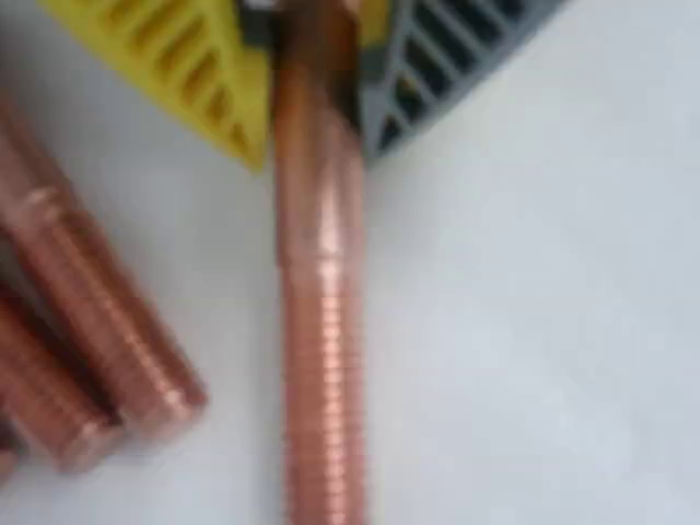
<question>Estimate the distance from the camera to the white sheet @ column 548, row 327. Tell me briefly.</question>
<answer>13.8 cm, roughly.</answer>
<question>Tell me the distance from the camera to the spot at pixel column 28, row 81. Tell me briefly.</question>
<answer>Depth: 11.7 cm.</answer>
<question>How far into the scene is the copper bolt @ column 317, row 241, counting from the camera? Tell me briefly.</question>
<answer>Maybe 11.5 cm.</answer>
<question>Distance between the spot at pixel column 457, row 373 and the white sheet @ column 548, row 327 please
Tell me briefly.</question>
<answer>Roughly 2.8 cm.</answer>
